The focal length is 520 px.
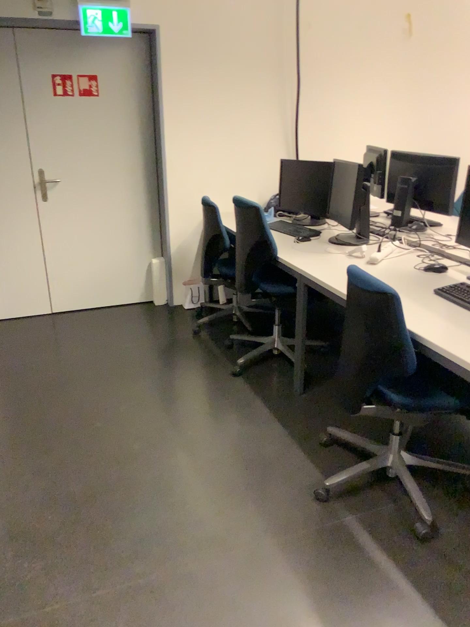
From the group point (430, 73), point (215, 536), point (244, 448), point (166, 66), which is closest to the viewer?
point (215, 536)

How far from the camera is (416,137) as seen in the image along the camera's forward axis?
14.8ft

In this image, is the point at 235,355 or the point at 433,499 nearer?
the point at 433,499

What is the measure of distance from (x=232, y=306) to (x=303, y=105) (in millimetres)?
1905

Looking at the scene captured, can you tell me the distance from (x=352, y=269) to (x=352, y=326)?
0.22 meters

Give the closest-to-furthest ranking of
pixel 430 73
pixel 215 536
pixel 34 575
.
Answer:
pixel 34 575 → pixel 215 536 → pixel 430 73

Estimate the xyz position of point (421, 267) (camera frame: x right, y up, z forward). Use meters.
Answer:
(0.97, 0.21, 2.70)

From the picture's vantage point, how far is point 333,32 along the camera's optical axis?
395cm

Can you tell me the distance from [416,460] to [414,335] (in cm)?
71

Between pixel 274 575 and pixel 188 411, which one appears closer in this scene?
pixel 274 575

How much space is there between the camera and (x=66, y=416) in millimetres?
2693

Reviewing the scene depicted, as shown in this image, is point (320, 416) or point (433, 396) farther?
point (320, 416)

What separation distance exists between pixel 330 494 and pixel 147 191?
2771 millimetres

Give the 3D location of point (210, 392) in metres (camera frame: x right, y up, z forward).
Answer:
(-0.13, -0.48, 2.95)

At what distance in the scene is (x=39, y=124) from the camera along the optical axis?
361cm

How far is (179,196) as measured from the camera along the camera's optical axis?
3959 mm

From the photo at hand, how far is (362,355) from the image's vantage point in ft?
6.21

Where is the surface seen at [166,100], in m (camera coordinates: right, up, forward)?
(-0.48, 1.47, 3.69)

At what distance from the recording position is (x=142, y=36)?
11.8 ft

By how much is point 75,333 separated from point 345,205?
6.78 feet

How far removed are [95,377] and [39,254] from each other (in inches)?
51.7

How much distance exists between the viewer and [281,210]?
3.80 meters

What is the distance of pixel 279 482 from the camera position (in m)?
2.21
